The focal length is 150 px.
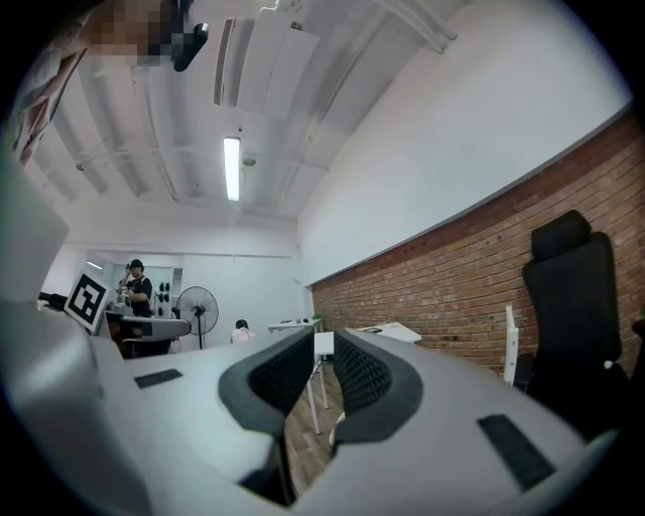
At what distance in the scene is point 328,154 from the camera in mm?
2054

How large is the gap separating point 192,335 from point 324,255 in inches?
110.99

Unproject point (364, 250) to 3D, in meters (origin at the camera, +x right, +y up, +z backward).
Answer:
(0.433, 0.042, -1.561)

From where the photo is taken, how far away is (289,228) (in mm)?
3645

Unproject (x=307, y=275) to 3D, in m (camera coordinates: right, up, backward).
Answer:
(-0.318, -0.434, -3.032)

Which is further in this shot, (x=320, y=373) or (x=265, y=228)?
(x=265, y=228)

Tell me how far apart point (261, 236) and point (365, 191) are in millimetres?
2552

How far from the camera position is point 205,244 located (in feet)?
8.68

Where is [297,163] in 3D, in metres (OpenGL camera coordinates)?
(-0.393, 1.389, -2.086)

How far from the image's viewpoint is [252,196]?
2.89 metres

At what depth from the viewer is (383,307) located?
1.46 metres

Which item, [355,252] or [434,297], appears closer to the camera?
[434,297]

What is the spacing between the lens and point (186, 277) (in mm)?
2302

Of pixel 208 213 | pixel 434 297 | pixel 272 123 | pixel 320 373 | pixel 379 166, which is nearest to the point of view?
pixel 434 297

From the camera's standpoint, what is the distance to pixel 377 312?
4.997ft

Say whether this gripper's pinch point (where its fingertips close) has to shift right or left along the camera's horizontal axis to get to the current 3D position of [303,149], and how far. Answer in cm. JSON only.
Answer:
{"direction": "left", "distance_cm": 28.6}

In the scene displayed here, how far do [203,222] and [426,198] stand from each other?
3.84m

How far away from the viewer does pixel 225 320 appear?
7.882 feet

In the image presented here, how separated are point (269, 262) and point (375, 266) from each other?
2.34 metres

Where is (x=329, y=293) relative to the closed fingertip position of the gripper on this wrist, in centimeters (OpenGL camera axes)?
(10.3, -62.7, -243.1)

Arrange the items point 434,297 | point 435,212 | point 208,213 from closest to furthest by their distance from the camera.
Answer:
point 435,212
point 434,297
point 208,213

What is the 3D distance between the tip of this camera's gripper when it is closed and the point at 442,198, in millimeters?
1170

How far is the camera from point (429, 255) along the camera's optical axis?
104.9 cm

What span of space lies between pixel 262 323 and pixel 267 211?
2.47 meters

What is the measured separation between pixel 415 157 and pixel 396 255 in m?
0.87

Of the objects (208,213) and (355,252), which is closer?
(355,252)

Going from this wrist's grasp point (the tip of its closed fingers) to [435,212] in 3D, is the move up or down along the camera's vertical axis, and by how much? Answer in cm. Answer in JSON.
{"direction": "up", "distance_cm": 34.6}
